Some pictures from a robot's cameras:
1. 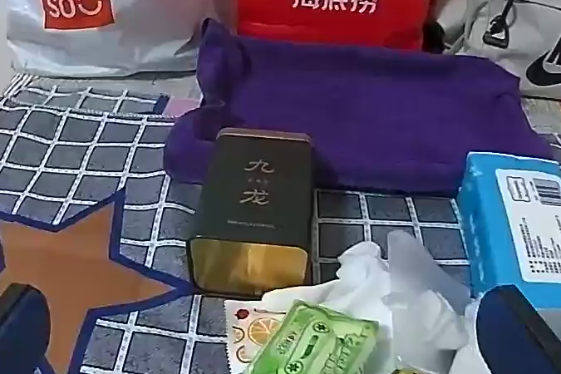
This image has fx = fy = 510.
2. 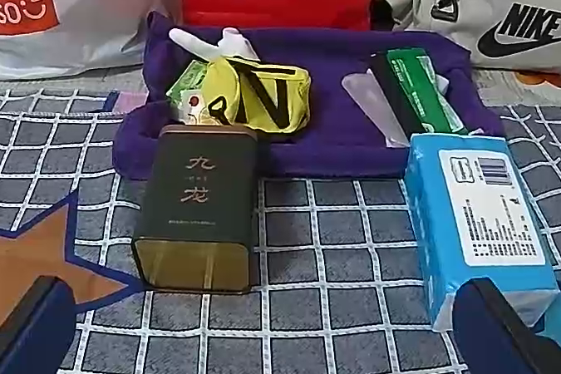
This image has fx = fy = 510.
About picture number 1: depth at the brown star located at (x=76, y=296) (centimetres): 34
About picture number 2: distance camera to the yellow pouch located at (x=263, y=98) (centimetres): 48
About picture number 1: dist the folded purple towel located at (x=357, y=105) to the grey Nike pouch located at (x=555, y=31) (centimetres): 27
